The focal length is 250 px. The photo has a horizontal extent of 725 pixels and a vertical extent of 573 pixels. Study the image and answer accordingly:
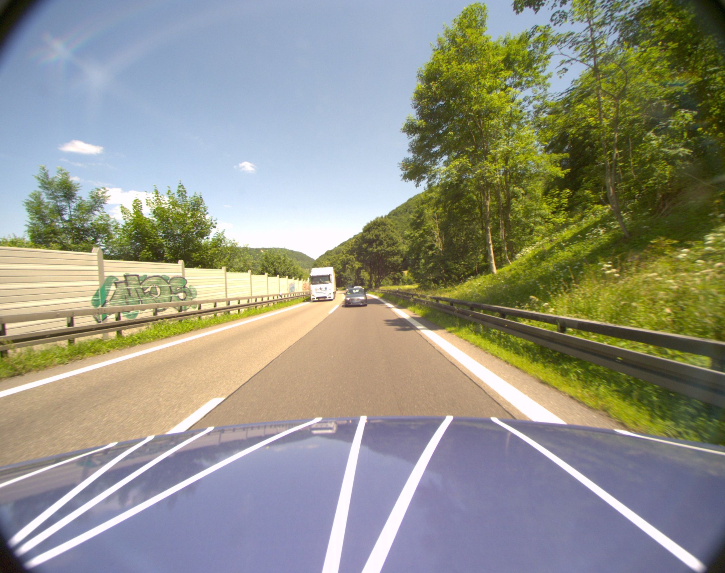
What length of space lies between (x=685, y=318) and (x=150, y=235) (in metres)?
19.9

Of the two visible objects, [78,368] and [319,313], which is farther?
[319,313]

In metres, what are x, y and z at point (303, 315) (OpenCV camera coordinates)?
(-3.73, 1.59, 15.70)

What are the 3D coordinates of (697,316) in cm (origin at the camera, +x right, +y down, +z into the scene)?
(466, 38, 356)

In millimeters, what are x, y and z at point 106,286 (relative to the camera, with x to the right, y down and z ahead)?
(-8995, -108, 8916)

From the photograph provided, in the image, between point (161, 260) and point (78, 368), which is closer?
point (78, 368)

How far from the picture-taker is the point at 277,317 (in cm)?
1497

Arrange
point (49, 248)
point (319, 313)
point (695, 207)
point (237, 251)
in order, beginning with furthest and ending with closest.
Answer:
1. point (237, 251)
2. point (319, 313)
3. point (49, 248)
4. point (695, 207)

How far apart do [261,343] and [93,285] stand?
606cm

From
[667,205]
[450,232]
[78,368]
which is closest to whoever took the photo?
[78,368]

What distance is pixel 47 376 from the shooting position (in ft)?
17.8

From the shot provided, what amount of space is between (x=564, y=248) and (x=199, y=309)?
59.6ft

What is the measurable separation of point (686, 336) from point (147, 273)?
1535 centimetres

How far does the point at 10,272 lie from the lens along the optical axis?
21.4 feet

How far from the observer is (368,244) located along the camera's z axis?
1993 inches

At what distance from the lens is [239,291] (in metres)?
18.5

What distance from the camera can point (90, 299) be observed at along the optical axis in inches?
329

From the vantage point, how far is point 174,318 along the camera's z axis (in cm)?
992

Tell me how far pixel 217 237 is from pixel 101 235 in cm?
539

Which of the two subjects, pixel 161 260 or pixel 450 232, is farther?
pixel 450 232

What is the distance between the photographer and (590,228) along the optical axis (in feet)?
44.6

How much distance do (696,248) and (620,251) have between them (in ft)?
8.70

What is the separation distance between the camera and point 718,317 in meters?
3.23
